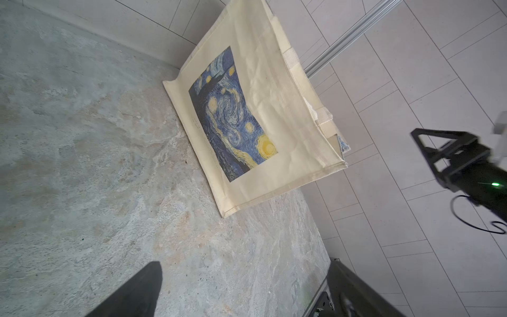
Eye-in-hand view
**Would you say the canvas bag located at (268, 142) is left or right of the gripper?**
Right.

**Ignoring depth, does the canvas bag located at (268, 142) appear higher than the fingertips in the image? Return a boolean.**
True.

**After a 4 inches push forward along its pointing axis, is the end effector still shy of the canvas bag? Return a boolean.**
True

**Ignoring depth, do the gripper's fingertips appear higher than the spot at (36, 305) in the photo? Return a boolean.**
True.

